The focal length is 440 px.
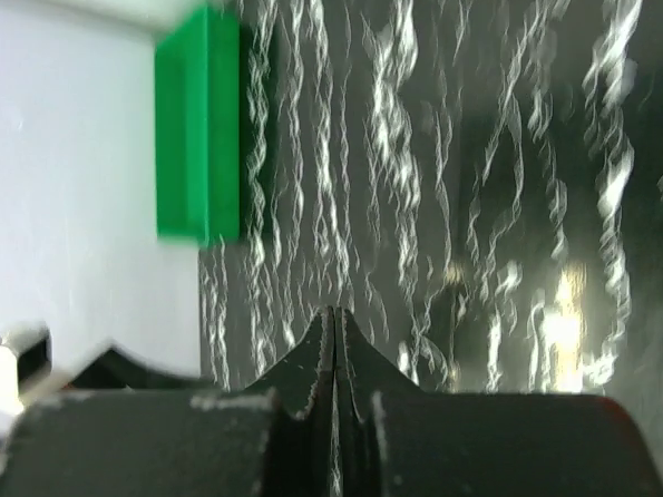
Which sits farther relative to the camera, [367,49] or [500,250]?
[367,49]

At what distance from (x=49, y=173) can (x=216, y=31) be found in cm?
37.1

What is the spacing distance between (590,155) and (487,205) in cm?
8.7

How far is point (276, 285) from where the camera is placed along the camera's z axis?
0.636 meters

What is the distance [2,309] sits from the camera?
28.00 inches

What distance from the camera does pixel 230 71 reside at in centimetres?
68.6

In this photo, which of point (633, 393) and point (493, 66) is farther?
point (493, 66)

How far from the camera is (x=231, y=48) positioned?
0.684 m

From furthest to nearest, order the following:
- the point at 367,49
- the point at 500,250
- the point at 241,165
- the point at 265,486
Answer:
the point at 241,165
the point at 367,49
the point at 500,250
the point at 265,486

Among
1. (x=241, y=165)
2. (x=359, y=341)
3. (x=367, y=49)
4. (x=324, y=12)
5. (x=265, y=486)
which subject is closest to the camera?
(x=265, y=486)

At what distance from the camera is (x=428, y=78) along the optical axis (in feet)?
1.358

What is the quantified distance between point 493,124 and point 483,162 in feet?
0.104

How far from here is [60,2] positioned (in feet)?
2.359

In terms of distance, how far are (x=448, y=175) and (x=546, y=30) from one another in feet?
0.438

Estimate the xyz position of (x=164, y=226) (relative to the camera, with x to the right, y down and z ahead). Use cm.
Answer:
(-32.5, -4.2, 85.6)

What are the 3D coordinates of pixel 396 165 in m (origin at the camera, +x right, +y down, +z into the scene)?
(0.066, -0.085, 0.448)

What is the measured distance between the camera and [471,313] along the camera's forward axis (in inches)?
15.07

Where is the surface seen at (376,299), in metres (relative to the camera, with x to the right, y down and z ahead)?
(0.049, 0.056, 0.477)

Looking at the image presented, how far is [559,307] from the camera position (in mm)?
323

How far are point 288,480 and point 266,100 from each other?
64.9 centimetres

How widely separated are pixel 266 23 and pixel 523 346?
0.556m

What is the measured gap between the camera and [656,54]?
0.895 feet

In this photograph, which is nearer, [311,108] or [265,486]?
[265,486]
